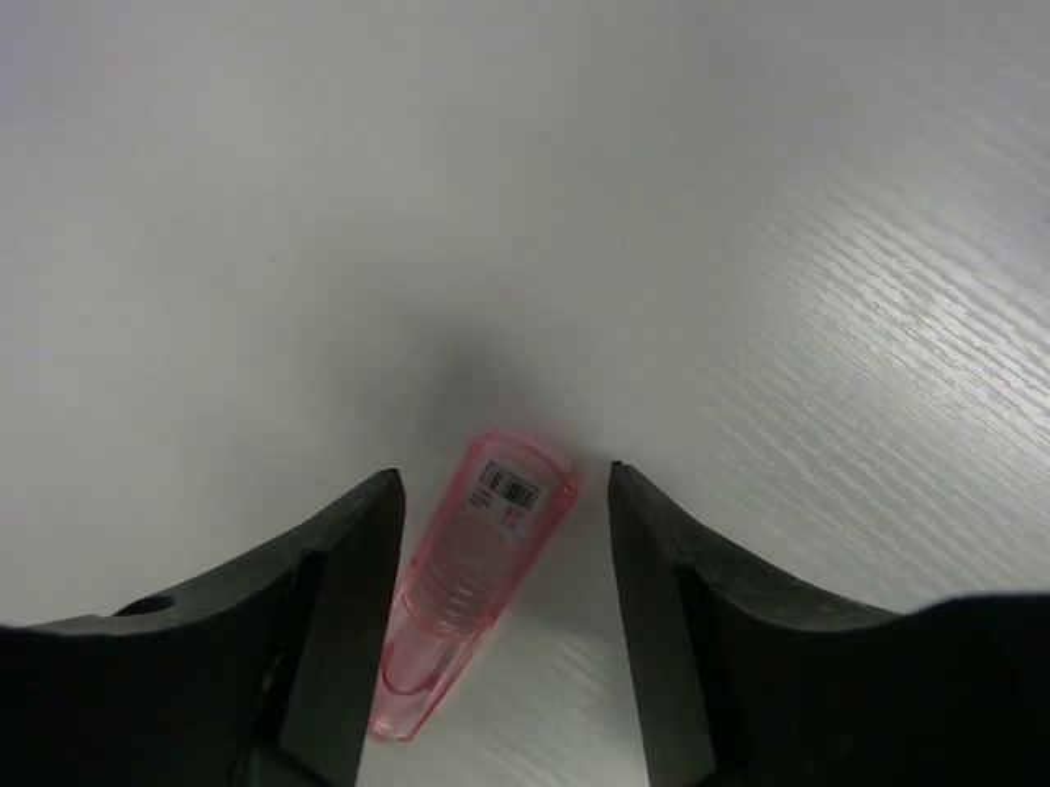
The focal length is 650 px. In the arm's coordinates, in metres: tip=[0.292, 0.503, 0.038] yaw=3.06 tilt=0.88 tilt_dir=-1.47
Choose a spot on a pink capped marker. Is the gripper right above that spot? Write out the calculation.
Pink capped marker: at (478, 576)
Where the gripper would land: (505, 482)
Error right in the image ~ -0.004 m
Error up in the image ~ -0.020 m
Image right, in the arm's axes = (cos(yaw), sin(yaw)) = (cos(3.06), sin(3.06)) = (-0.997, 0.082)
Image up, in the arm's axes = (-sin(yaw), cos(yaw)) = (-0.082, -0.997)
Move = error right * image right + error up * image up = -0.004 * (-0.997, 0.082) + (-0.020) * (-0.082, -0.997) = (0.006, 0.020) m
Goal = tip + move = (0.292, 0.503) + (0.006, 0.020) = (0.298, 0.523) m
Distance to move = sqrt(0.006**2 + 0.020**2) = 0.021 m
Lined up (within 0.02 m)? 0.021 >= 0.02, so no
